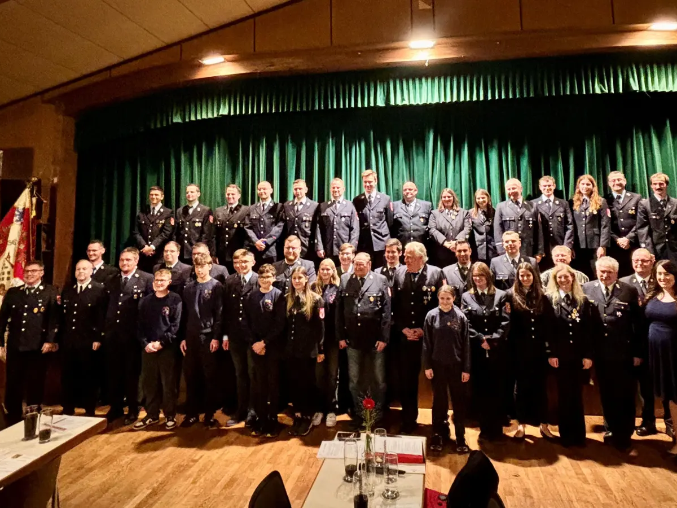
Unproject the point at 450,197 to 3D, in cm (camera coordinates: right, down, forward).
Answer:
(130, -65, 511)

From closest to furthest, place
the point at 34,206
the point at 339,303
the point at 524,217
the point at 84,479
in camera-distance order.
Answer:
1. the point at 84,479
2. the point at 339,303
3. the point at 524,217
4. the point at 34,206

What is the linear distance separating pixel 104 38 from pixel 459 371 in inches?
207

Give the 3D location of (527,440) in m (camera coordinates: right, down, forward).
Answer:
(1.61, 1.59, 3.74)

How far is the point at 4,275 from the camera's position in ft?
18.2

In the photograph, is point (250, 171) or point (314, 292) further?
point (250, 171)

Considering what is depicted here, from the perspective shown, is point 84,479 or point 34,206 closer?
point 84,479

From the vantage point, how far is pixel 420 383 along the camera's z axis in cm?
464

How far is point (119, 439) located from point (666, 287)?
470 centimetres

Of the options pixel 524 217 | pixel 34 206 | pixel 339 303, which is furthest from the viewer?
pixel 34 206

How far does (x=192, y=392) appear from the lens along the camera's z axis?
14.7 feet

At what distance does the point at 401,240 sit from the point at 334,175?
1558 mm

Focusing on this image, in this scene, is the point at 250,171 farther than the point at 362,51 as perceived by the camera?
Yes

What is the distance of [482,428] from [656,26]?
4465mm

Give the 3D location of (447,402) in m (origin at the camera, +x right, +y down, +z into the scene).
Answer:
(0.90, 1.22, 3.66)

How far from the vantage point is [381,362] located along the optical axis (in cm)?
395

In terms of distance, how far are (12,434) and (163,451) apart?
155 cm

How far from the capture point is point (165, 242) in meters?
5.70

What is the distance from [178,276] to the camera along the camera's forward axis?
16.3 feet

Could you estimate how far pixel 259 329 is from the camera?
13.6ft

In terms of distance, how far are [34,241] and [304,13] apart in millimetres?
4385

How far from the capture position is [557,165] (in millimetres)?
5669

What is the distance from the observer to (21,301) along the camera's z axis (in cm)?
455
